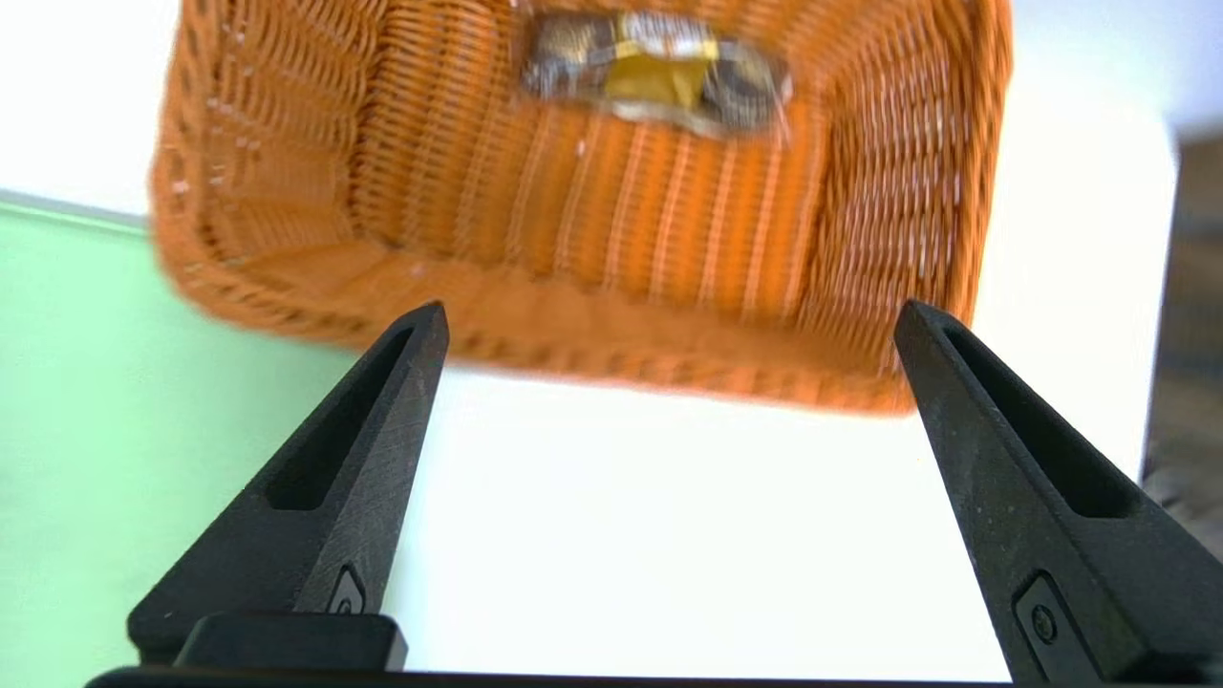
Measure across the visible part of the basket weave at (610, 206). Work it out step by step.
Actual size ≈ 29.9 cm
Endpoints: (154, 206), (988, 206)
Apparent size = 988 - 154 = 834 px
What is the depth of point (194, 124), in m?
0.200
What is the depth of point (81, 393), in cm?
26.7
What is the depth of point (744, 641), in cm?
31.8
